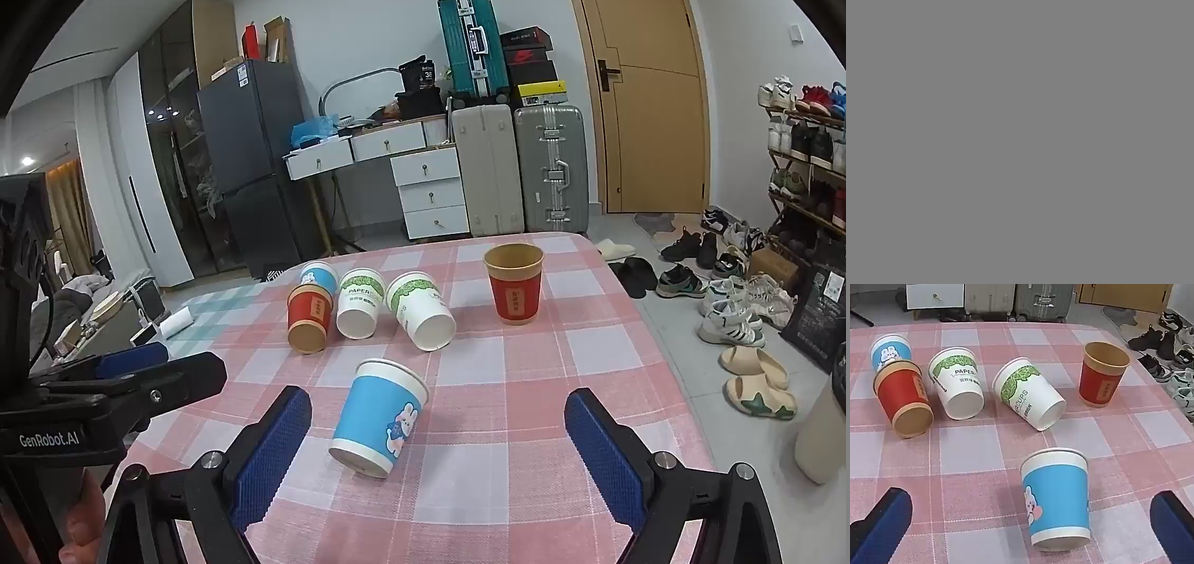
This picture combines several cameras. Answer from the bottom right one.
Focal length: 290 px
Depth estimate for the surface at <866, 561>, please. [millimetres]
~73 millimetres
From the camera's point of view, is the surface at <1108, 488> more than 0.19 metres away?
Yes
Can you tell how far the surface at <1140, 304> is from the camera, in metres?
~2.617 metres
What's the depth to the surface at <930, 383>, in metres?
~0.444 metres
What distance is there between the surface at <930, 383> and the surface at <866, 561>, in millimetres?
~399 millimetres
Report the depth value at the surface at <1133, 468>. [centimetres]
~35.6 centimetres
